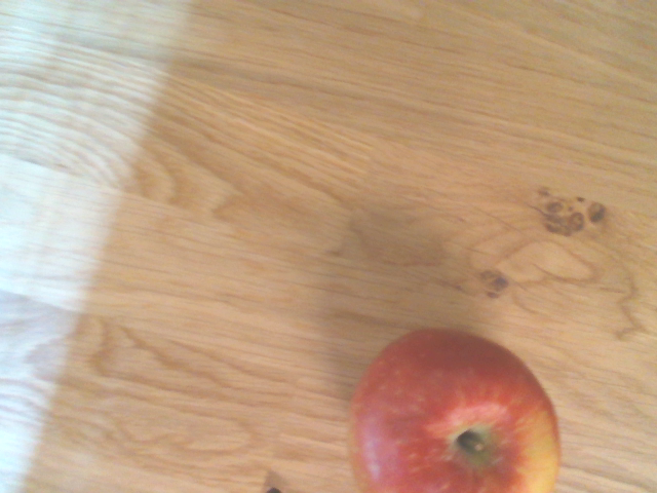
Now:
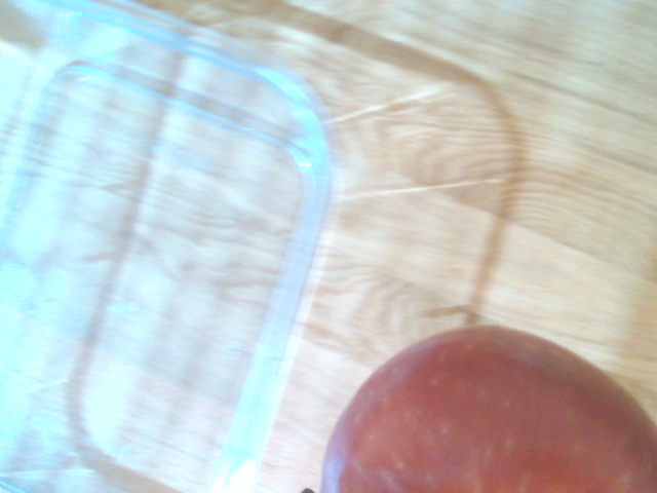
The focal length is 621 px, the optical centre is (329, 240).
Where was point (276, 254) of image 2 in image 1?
out of view
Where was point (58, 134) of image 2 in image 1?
out of view
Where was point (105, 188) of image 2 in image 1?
out of view
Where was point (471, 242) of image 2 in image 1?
out of view
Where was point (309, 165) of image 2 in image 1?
out of view
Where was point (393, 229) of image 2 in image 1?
out of view
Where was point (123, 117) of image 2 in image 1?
out of view
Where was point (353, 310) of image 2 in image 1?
out of view
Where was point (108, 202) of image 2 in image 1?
out of view
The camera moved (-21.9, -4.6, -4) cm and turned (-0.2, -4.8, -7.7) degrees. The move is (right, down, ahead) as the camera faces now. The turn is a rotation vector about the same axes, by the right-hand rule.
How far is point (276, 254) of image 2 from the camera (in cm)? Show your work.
Same point in image 1: out of view, so can't triangulate
Depth: about 31.7 cm
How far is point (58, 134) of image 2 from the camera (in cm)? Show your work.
Same point in image 1: out of view, so can't triangulate
Depth: about 32.4 cm
